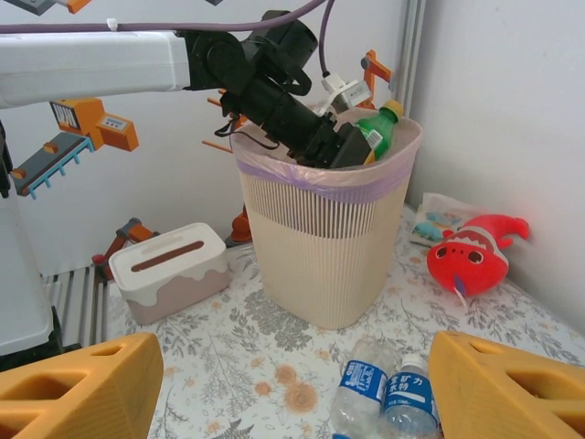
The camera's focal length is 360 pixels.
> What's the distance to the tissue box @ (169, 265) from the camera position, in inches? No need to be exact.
24 in
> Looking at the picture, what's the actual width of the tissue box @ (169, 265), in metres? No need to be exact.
0.18 m
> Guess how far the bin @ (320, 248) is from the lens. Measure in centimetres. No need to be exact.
49 cm
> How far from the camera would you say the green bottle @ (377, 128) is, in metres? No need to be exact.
0.49 m
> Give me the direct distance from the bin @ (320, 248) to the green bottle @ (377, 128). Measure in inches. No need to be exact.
7 in
